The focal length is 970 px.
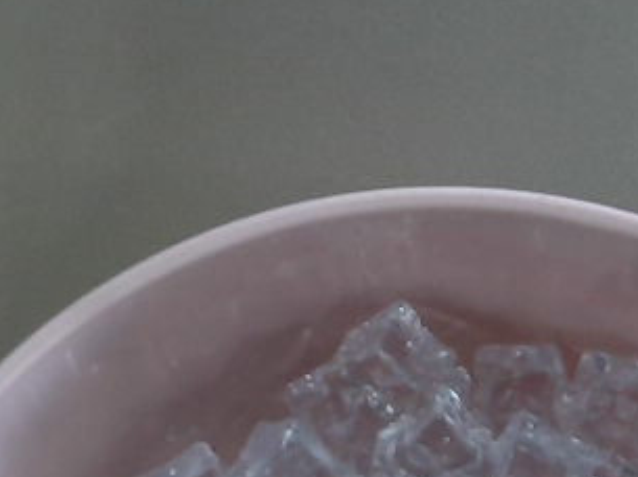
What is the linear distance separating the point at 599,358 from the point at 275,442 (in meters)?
0.069

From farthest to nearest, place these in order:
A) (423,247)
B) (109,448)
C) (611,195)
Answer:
(611,195)
(109,448)
(423,247)

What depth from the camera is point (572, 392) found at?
20.2cm

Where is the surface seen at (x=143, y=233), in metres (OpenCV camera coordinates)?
(-0.046, -0.001, 0.252)

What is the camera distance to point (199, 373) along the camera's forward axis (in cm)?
19.8

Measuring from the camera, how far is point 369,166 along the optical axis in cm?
25.3

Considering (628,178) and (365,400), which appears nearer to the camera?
(365,400)

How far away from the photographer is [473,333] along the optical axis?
202 millimetres

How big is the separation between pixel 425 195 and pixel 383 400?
0.067 meters

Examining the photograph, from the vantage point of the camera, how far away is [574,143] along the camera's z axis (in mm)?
251

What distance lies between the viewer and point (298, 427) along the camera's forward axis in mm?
207

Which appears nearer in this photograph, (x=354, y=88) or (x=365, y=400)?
(x=365, y=400)

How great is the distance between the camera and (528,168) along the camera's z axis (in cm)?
25.0

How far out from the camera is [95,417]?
18.4 cm

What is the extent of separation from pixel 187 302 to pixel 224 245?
0.018 meters

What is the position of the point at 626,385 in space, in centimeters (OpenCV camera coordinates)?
(6.2, 3.0, 19.9)

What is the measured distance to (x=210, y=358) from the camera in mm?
195

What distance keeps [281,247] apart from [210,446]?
0.231 feet

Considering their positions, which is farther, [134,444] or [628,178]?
[628,178]

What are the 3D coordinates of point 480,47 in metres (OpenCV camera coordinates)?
(0.042, -0.050, 0.254)

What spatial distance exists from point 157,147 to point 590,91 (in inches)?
4.47

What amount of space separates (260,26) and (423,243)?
0.365 ft

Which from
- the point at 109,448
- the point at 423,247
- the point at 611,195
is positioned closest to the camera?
the point at 423,247
